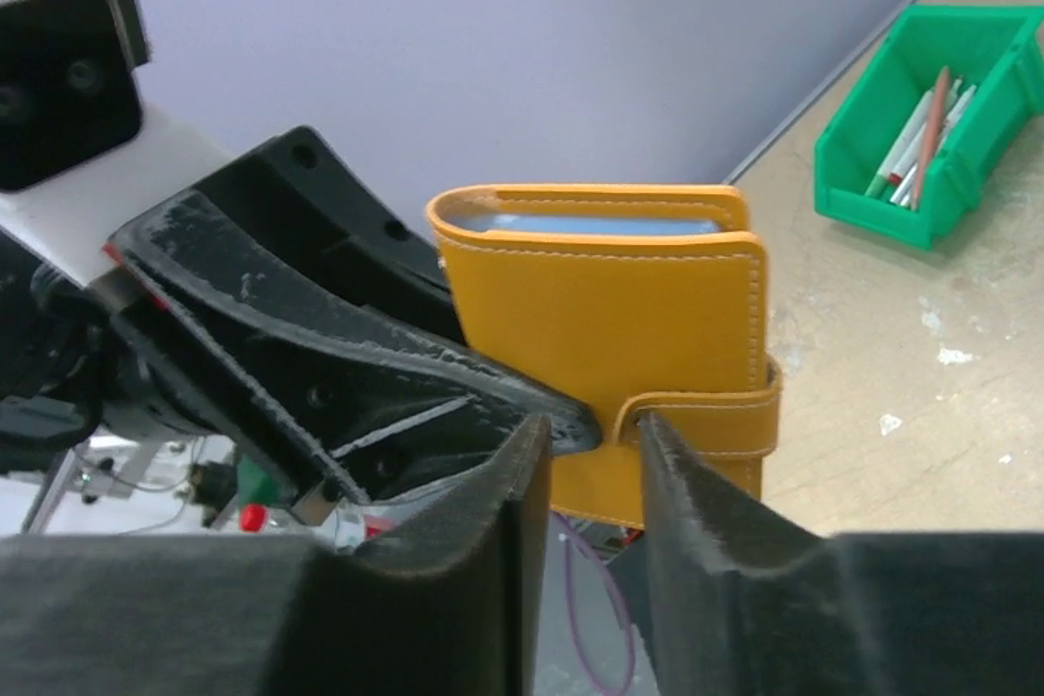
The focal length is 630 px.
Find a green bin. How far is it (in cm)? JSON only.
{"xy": [976, 39], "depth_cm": 50.2}
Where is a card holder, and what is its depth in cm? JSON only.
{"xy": [605, 274], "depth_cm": 13.0}
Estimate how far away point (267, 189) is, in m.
0.173
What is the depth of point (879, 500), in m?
0.483
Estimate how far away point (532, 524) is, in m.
0.105
